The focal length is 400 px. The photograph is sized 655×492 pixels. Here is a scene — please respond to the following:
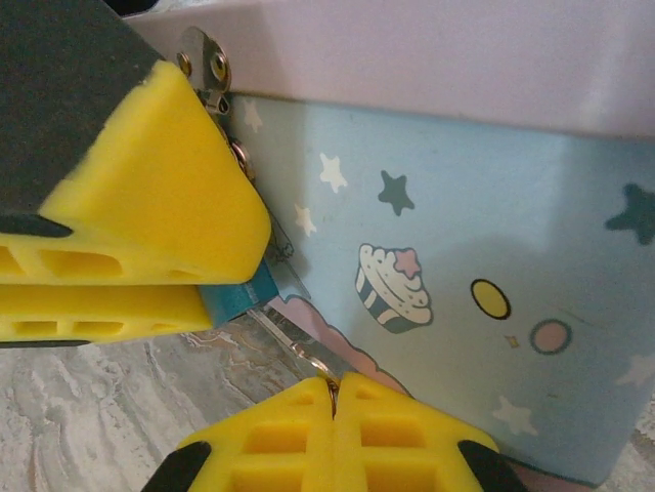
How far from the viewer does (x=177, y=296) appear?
0.093m

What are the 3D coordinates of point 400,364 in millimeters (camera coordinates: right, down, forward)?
(15, 25, 83)

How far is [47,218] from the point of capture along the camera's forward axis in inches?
1.91

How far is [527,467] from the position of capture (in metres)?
0.069

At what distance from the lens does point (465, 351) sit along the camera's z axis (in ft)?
0.226

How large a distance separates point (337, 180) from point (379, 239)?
0.043ft

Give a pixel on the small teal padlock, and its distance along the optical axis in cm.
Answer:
(241, 295), 9.6 cm

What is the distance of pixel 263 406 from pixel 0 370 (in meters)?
0.185

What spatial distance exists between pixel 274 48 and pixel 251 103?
16 mm

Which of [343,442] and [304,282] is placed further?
[304,282]

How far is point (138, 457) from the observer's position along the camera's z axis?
0.491 ft

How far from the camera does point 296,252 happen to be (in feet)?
0.311

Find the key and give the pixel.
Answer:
[292, 343]

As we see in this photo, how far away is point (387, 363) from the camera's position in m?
0.086

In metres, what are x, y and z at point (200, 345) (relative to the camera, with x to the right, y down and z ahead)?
(-0.057, 0.044, 0.175)

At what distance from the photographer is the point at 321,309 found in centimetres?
9.8

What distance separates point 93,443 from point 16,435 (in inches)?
1.55

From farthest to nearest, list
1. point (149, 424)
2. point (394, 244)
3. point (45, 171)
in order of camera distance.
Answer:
point (149, 424), point (394, 244), point (45, 171)

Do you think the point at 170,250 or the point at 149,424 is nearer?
the point at 170,250
